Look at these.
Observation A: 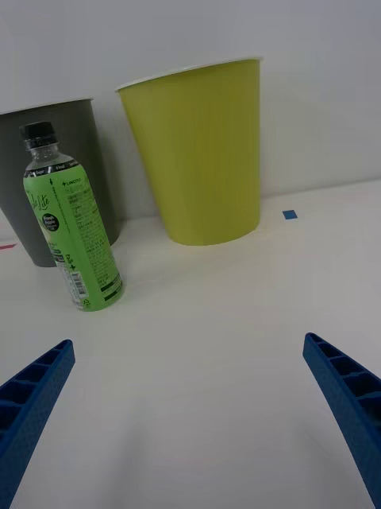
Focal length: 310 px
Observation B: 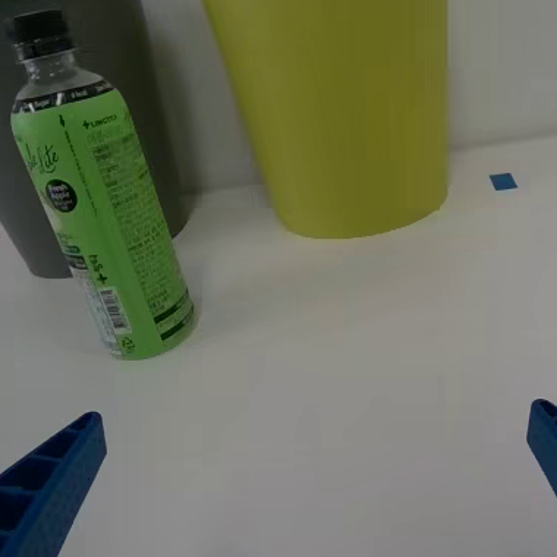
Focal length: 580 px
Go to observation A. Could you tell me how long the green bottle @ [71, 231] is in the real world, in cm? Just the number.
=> 20.7
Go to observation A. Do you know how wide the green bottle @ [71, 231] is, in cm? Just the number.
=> 6.4
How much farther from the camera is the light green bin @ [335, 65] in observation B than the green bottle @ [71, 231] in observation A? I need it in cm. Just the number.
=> 8.0
